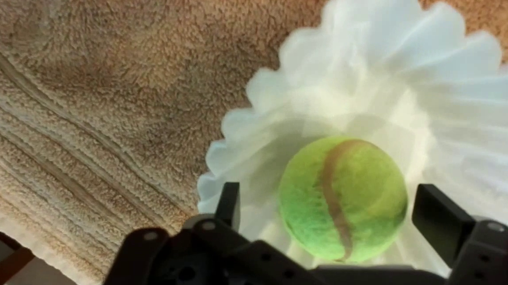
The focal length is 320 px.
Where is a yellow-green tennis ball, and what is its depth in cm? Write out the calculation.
Pixel: (344, 198)
Edge pixels: (282, 176), (402, 222)
Apparent span = sqrt((402 - 282)^2 + (222 - 176)^2) = 129 px
Physical span ≈ 6.0 cm
Depth = focal length * physical span / apparent span = 320 * 6.0 / 129 = 14.9 cm
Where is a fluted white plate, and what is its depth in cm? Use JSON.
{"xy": [377, 48], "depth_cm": 13.8}
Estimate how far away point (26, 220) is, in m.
0.22
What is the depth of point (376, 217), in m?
0.14
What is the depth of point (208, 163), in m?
0.14
